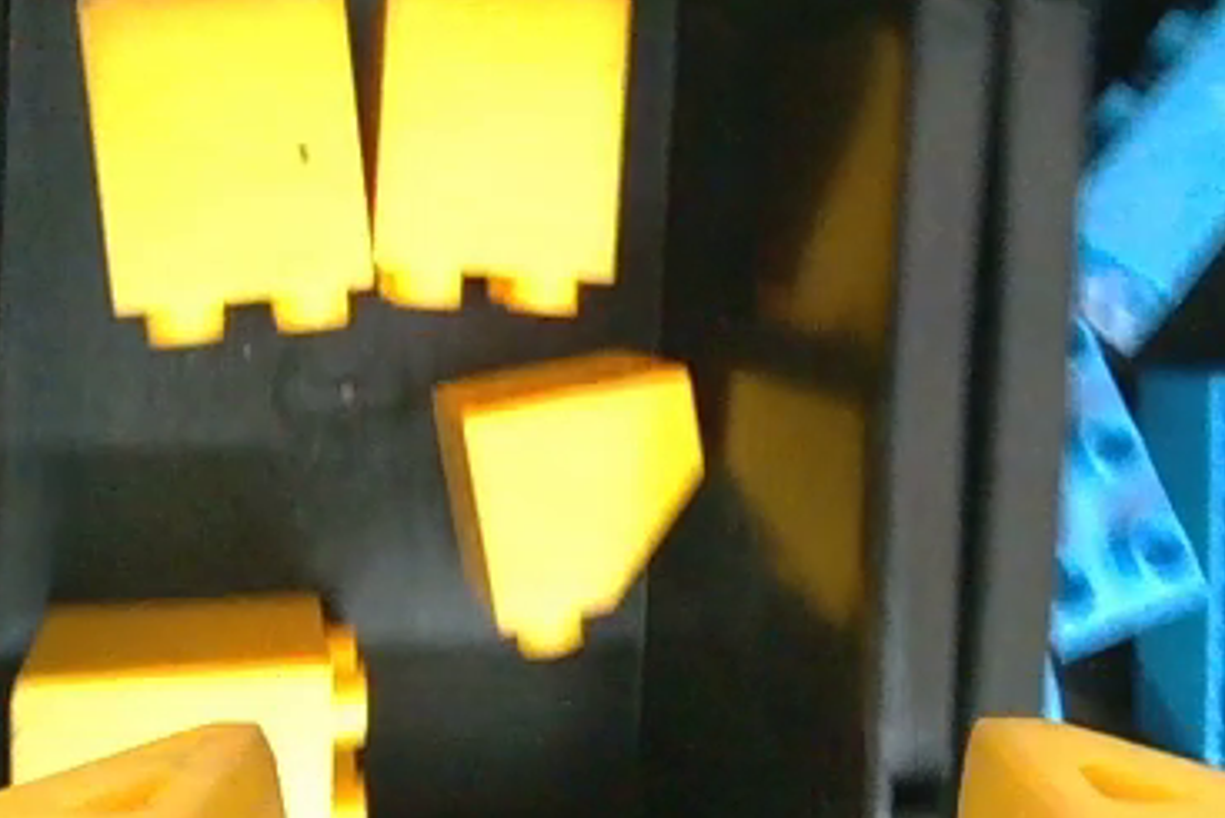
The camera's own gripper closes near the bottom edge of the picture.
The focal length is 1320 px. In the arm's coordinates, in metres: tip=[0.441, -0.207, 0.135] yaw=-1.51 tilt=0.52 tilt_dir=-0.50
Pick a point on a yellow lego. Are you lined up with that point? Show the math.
Yellow lego: pixel (118, 672)
Spot straight below the gripper: (407, 526)
Offset right in the picture ≈ -0.040 m
Offset up in the picture ≈ -0.012 m
Picture right, in the arm's axes = (cos(yaw), sin(yaw)) = (cos(-1.51), sin(-1.51)) = (0.061, -0.998)
Picture up, in the arm's axes = (-sin(yaw), cos(yaw)) = (0.998, 0.061)
Move = offset right × picture right + offset up × picture up = -0.040 × (0.061, -0.998) + (-0.012) × (0.998, 0.061) = (-0.014, 0.039) m
Goal = tip + move = (0.441, -0.207) + (-0.014, 0.039) = (0.427, -0.168) m
Distance to move = √((-0.014)² + 0.039²) = 0.041 m
Lined up (within 0.02 m)? 0.041 ≥ 0.02, so no
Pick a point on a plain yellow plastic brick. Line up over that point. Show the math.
Plain yellow plastic brick: pixel (215, 85)
Spot straight below the gripper: (407, 526)
Offset right in the picture ≈ -0.027 m
Offset up in the picture ≈ 0.061 m
Picture right, in the arm's axes = (cos(yaw), sin(yaw)) = (cos(-1.51), sin(-1.51)) = (0.061, -0.998)
Picture up, in the arm's axes = (-sin(yaw), cos(yaw)) = (0.998, 0.061)
Move = offset right × picture right + offset up × picture up = -0.027 × (0.061, -0.998) + 0.061 × (0.998, 0.061) = (0.059, 0.031) m
Goal = tip + move = (0.441, -0.207) + (0.059, 0.031) = (0.500, -0.176) m
Distance to move = √(0.059² + 0.031²) = 0.067 m
Already lined up (within 0.02 m)? 0.067 ≥ 0.02, so no
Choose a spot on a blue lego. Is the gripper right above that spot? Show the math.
Blue lego: pixel (1203, 145)
Spot straight below the gripper: (407, 526)
Offset right in the picture ≈ 0.116 m
Offset up in the picture ≈ 0.055 m
Picture right, in the arm's axes = (cos(yaw), sin(yaw)) = (cos(-1.51), sin(-1.51)) = (0.061, -0.998)
Picture up, in the arm's axes = (-sin(yaw), cos(yaw)) = (0.998, 0.061)
Move = offset right × picture right + offset up × picture up = 0.116 × (0.061, -0.998) + 0.055 × (0.998, 0.061) = (0.062, -0.112) m
Goal = tip + move = (0.441, -0.207) + (0.062, -0.112) = (0.503, -0.319) m
Distance to move = √(0.062² + (-0.112)²) = 0.128 m
Lined up (within 0.02 m)? 0.128 ≥ 0.02, so no
